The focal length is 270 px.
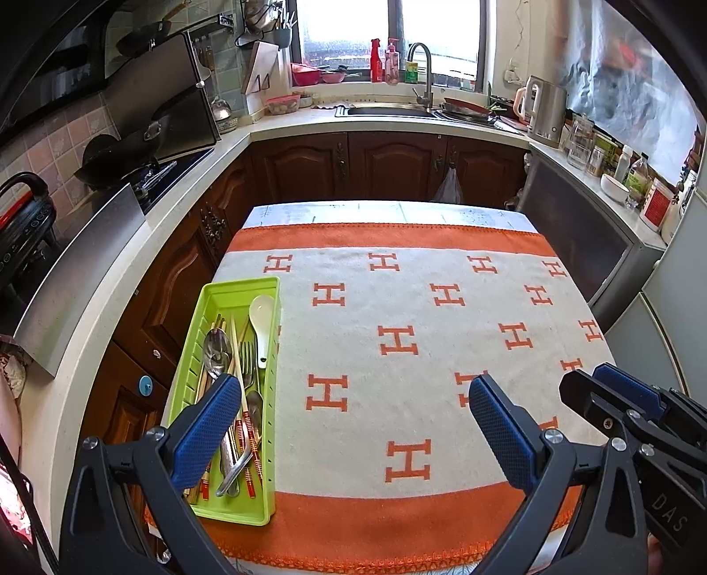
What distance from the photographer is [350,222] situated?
0.524m

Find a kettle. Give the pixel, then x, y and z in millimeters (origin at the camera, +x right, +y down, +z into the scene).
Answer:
(545, 111), at (806, -782, 701)

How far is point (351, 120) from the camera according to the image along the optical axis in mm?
786

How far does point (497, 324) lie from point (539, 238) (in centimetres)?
31.0

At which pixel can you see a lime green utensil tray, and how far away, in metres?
[239, 292], 0.365 metres

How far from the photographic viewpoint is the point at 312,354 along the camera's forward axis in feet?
1.086

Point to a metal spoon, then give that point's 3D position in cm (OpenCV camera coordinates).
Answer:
(217, 349), at (-16.8, 6.2, 30.5)

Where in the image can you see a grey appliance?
(588, 247)

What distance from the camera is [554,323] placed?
0.344 m

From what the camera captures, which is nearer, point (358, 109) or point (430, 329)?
point (430, 329)

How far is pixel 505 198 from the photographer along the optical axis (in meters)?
0.994

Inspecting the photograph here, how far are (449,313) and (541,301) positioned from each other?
0.182 m

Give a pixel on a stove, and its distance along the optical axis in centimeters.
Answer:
[146,173], 55.6 centimeters

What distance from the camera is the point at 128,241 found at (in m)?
0.364

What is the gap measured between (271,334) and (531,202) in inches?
42.86

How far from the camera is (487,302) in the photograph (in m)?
0.378

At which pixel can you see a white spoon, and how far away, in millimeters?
[261, 318], 349 millimeters

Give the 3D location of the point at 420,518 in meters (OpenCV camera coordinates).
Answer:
(0.068, 0.216, 0.197)

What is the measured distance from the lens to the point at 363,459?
0.801 ft

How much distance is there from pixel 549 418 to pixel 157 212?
2.420 feet

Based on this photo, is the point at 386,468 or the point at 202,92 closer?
the point at 386,468

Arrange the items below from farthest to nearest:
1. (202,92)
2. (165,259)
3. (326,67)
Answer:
1. (326,67)
2. (202,92)
3. (165,259)

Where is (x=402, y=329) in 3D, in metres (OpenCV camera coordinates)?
(0.067, 0.040, 0.352)
